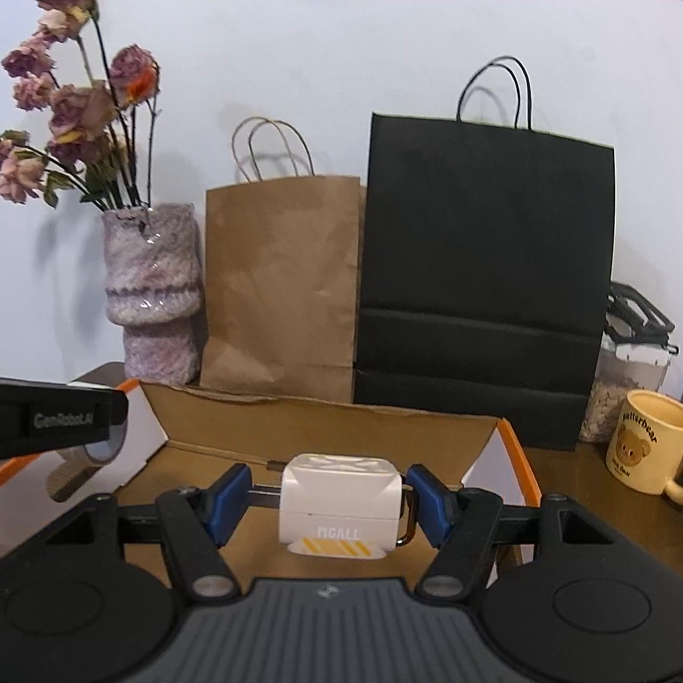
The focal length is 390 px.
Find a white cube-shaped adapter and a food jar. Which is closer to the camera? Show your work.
White cube-shaped adapter: at (341, 499), depth: about 12.2 cm
Food jar: at (628, 379), depth: about 33.8 cm
Comparison: 12.2 < 33.8
Closer to the camera: white cube-shaped adapter
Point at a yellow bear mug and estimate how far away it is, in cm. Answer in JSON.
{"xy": [653, 446], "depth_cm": 27.3}
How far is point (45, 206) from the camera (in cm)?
55.6
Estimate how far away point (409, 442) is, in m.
0.311
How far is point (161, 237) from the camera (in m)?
0.415
